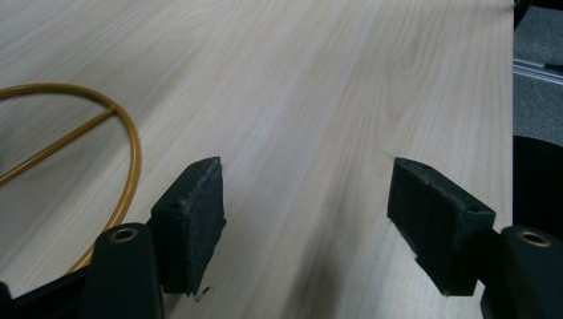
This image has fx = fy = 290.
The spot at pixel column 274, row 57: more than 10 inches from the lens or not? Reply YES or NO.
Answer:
NO
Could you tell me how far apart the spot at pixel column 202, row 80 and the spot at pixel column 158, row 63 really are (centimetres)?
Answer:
4.1 centimetres
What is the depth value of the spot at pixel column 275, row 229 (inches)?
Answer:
5.8 inches
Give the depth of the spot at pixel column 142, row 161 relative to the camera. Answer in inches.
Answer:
6.7 inches
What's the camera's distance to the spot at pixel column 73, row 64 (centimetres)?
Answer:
21.6 centimetres
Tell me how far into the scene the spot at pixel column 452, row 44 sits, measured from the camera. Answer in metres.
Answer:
0.221 metres
